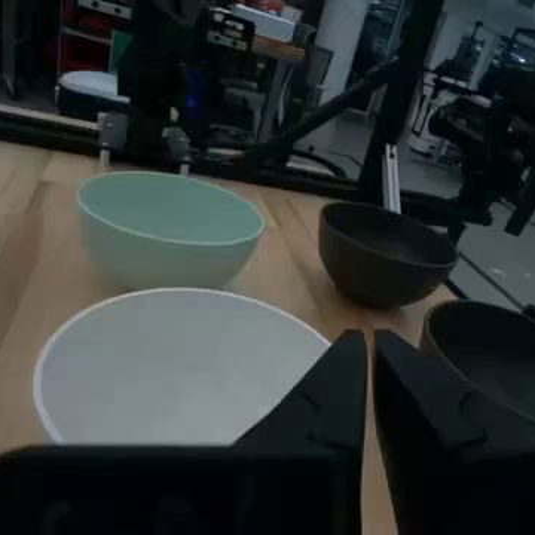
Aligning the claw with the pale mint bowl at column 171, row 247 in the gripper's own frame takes 12.7 cm left and 4.6 cm down.
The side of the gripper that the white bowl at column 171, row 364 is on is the left.
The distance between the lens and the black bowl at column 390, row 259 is 44.0 cm.
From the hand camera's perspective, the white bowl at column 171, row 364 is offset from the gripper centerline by 9.7 cm down.
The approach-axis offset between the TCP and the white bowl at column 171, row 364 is 15.8 cm.
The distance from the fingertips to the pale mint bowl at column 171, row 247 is 27.2 cm.
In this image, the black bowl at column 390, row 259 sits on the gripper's right.
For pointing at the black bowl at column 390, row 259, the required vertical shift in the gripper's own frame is down.
